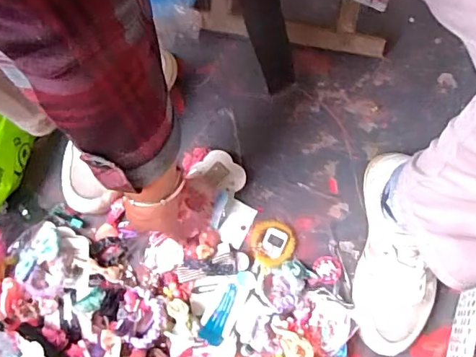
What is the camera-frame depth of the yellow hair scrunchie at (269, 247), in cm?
60.7
